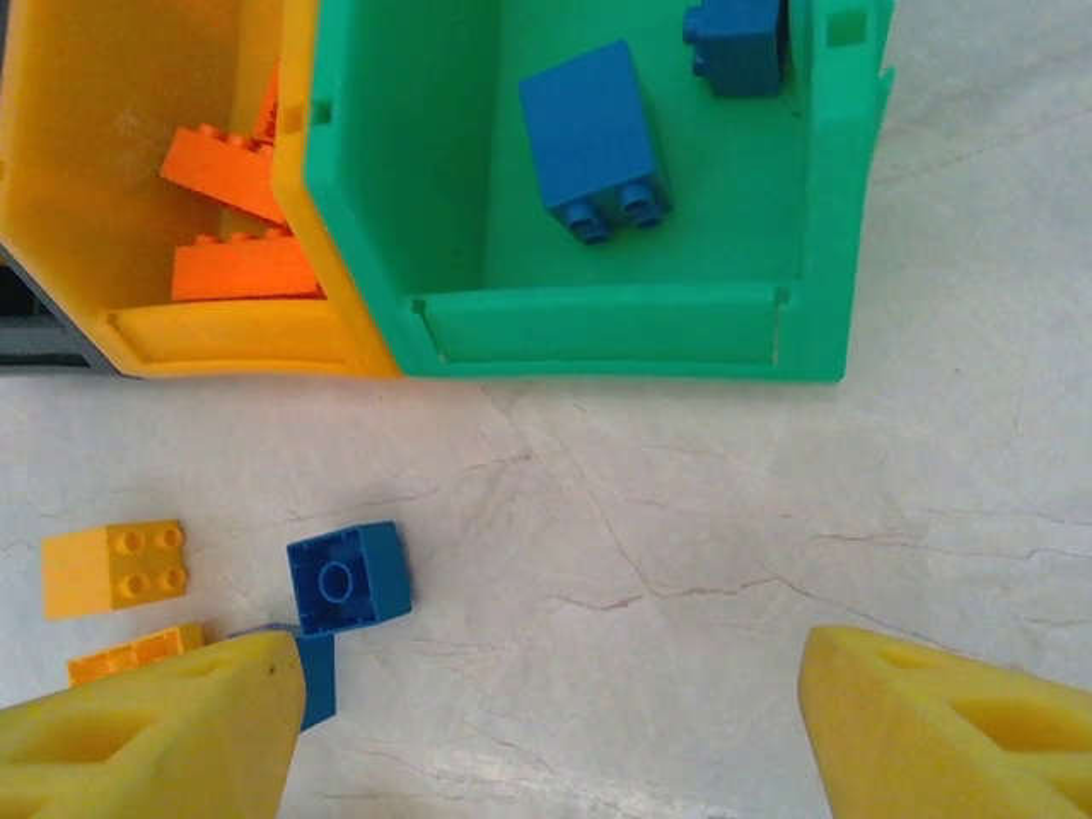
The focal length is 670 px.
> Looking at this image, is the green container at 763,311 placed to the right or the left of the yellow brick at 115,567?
Right
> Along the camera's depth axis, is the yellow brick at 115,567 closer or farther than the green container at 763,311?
Farther
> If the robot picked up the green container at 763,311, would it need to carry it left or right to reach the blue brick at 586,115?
Left
